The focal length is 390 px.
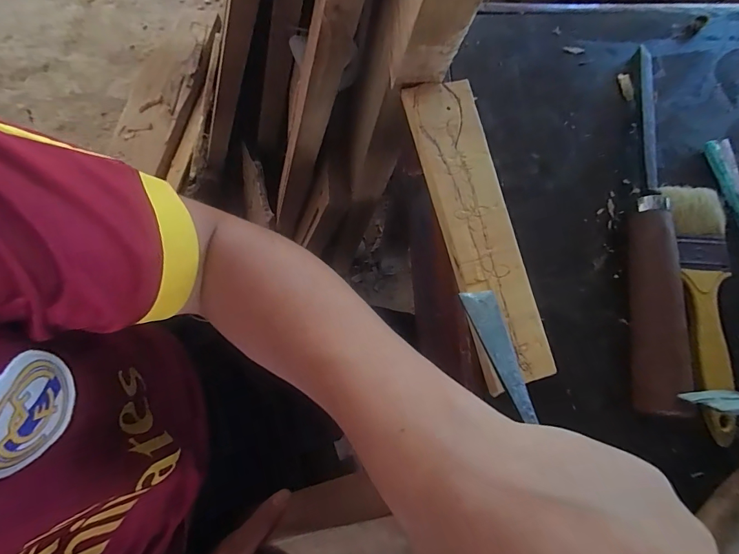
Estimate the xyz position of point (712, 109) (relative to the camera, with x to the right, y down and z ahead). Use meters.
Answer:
(0.286, -0.140, 0.323)

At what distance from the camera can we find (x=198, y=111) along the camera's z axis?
1052 mm

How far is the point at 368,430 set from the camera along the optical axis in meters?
0.150

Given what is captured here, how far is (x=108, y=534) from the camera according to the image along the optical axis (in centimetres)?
28.4

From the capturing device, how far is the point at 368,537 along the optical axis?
268 millimetres

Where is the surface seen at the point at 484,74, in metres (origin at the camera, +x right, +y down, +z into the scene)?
(0.097, -0.172, 0.329)

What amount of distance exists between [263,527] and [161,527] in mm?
81

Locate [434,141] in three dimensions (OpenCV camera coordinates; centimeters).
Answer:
(4.9, -10.2, 29.0)

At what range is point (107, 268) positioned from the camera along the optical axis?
18.3cm

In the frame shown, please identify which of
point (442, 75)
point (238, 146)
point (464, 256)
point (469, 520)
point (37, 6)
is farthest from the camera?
point (37, 6)

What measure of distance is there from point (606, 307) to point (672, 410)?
0.076 metres

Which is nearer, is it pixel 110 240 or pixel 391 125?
pixel 110 240

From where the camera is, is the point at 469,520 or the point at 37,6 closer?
the point at 469,520

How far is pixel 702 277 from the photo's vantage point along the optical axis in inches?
10.75

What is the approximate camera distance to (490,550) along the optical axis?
116 mm

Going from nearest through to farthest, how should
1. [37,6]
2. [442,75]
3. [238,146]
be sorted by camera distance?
[442,75] < [238,146] < [37,6]

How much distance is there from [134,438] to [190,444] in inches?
2.65

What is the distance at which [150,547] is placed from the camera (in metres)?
0.313

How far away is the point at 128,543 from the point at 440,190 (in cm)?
36.0

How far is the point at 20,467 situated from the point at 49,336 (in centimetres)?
6.1

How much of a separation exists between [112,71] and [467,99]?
1.311m

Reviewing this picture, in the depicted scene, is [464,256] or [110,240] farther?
[464,256]

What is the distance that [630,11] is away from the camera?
1.143 ft
